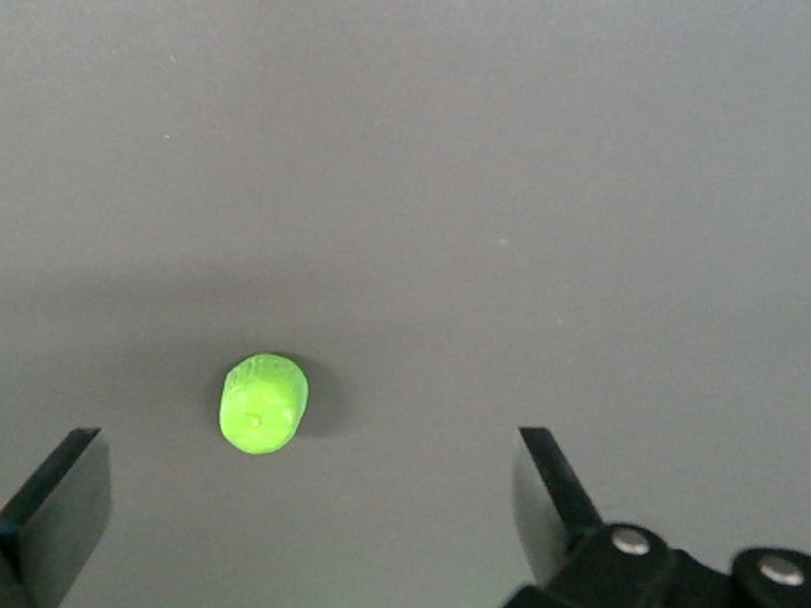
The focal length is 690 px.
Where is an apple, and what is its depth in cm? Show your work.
Position in the image: (264, 403)
Opposite edges: (253, 455), (273, 354)
Size in pixels = sqrt((273 - 253)^2 + (455 - 354)^2) = 103 px
Real size: about 8.5 cm
Distance from the camera = focal length * real size / size in pixels = 690 * 8.5 / 103 = 56.9 cm
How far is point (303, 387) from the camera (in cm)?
59.9
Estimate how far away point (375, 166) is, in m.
0.572
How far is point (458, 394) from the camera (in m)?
0.611
